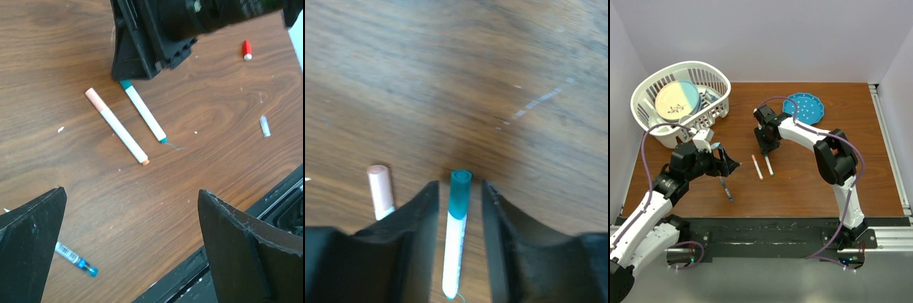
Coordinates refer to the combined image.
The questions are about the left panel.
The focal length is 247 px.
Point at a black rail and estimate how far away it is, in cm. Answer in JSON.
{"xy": [291, 189], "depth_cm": 52.0}
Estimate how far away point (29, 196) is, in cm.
26.1
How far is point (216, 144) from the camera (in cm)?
42.0
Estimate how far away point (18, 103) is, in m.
0.269
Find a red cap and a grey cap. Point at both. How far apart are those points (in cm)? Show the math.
Red cap: pixel (246, 49), depth ≈ 49.7 cm
Grey cap: pixel (264, 125), depth ≈ 49.8 cm
Difference across the image ≈ 15.9 cm
Depth difference = 49.8 − 49.7 = 0.1 cm
Distance = √(difference across the image² + depth difference²) = √(15.9² + 0.1²) = 15.9 cm
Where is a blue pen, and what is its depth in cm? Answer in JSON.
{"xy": [74, 258], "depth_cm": 26.6}
